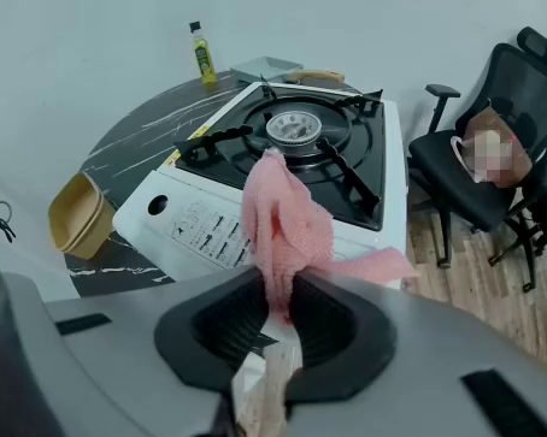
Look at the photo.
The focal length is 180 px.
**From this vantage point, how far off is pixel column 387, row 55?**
Pixel column 387, row 55 sits about 518 millimeters away.

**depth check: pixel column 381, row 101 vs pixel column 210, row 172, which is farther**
Looks like pixel column 381, row 101.

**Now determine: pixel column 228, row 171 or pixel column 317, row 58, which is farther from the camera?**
It would be pixel column 317, row 58.

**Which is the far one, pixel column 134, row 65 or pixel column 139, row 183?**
Pixel column 134, row 65 is farther.

